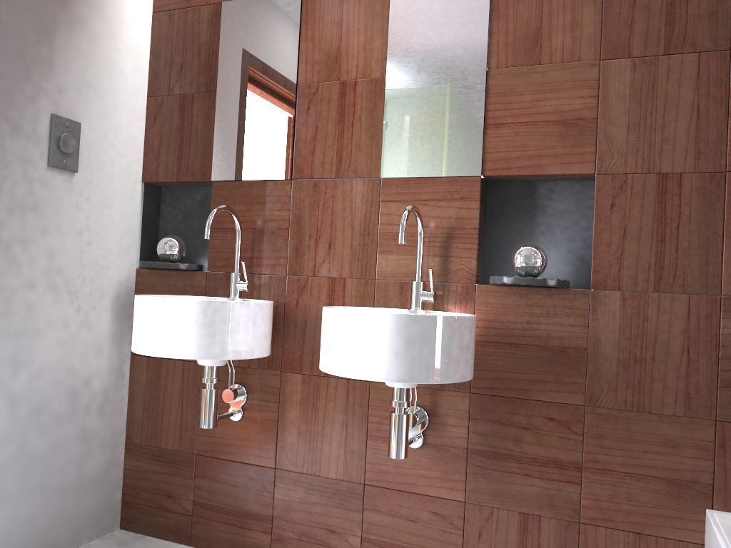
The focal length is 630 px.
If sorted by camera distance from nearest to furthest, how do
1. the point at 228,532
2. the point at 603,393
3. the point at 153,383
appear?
the point at 603,393 → the point at 228,532 → the point at 153,383

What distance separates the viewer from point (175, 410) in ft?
7.33

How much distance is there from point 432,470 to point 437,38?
130 cm

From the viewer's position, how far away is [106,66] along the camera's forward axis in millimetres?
2157

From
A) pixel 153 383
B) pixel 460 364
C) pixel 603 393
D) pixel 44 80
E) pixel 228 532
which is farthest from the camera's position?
pixel 153 383

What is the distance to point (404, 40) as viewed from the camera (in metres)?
1.97

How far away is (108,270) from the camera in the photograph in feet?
7.23

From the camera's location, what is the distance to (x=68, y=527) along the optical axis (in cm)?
209

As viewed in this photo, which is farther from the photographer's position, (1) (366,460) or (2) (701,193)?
(1) (366,460)

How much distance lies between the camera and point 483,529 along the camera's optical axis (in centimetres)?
181

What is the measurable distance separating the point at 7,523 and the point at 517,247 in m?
1.70

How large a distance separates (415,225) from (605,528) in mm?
993

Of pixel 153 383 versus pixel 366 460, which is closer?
pixel 366 460

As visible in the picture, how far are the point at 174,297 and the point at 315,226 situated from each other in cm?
52

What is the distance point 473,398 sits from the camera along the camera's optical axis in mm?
1842

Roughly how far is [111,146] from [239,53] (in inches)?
21.6

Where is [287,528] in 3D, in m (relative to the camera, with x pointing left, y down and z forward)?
(0.25, 0.82, 2.05)

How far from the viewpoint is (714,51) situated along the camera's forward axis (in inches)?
64.9

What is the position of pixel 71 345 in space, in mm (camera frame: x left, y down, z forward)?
(961, 235, 2071)

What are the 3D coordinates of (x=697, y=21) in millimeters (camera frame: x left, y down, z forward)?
(-872, -666, 1665)

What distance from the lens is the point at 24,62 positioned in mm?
1867

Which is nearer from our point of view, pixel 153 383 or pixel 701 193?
pixel 701 193

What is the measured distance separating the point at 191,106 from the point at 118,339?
87 centimetres
